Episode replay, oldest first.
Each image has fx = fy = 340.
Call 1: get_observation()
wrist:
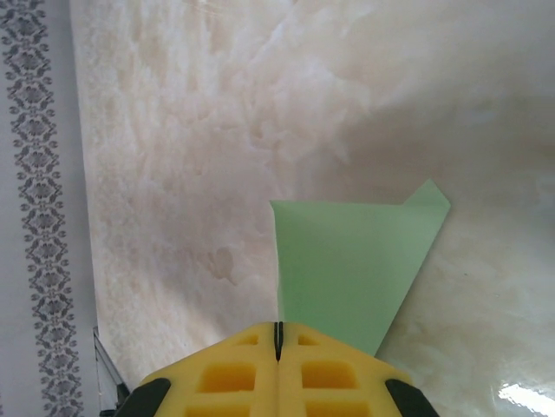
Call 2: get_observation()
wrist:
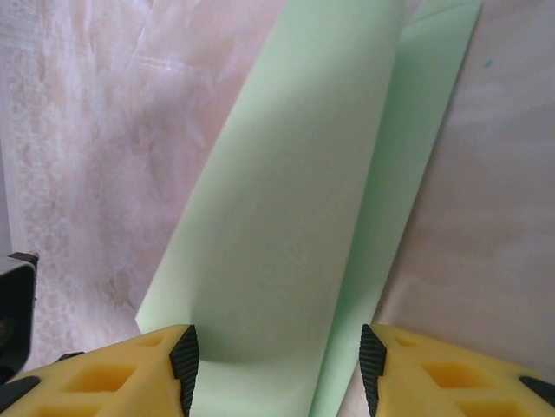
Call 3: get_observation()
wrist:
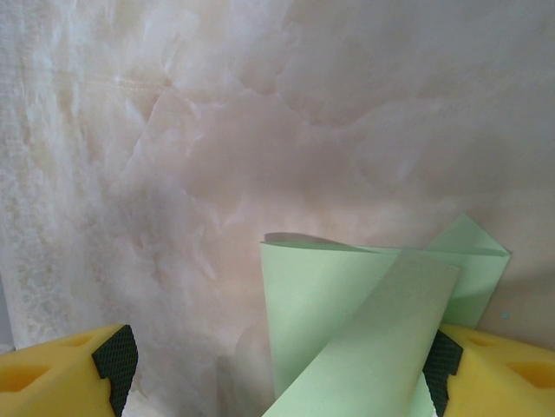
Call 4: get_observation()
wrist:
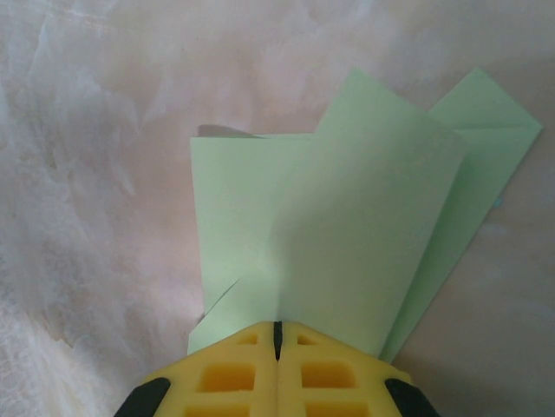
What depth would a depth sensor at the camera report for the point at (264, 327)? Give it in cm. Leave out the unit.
8.6
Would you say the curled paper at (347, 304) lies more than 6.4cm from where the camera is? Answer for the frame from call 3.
Yes
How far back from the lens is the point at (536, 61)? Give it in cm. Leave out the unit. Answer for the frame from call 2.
7.1
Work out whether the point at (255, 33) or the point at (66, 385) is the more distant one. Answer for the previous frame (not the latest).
point at (255, 33)
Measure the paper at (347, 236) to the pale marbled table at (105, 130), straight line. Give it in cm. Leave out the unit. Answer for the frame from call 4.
10.7
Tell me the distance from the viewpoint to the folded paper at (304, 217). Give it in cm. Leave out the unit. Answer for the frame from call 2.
9.3
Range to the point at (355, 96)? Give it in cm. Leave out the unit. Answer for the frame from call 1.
15.5
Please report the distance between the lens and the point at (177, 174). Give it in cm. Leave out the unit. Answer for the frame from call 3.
16.9
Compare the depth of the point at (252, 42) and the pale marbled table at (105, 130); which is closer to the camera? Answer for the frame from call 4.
point at (252, 42)
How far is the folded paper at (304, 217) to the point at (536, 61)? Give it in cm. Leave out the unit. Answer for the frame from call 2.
6.2
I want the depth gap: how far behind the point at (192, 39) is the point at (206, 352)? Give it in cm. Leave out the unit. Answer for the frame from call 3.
2.8
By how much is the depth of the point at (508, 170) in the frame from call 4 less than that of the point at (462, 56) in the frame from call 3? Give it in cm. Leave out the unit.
2.4
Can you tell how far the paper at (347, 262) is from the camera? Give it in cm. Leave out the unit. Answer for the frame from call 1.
14.3
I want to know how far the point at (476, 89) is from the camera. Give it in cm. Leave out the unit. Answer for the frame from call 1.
11.6
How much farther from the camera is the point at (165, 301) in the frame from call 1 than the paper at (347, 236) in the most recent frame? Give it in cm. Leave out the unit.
29.5
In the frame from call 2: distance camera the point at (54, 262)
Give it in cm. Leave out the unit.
38.3
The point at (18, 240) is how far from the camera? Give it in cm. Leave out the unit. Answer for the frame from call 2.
55.7
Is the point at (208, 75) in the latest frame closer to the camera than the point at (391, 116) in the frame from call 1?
Yes
